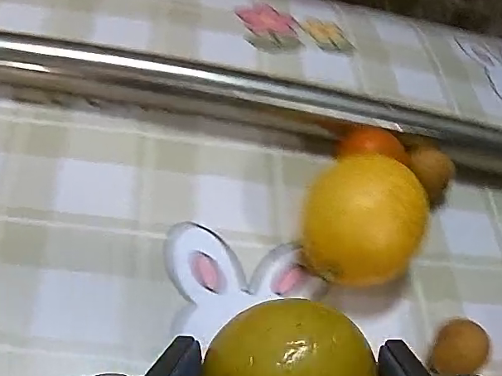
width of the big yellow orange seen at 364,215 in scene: 5.5 cm
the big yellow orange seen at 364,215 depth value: 25.3 cm
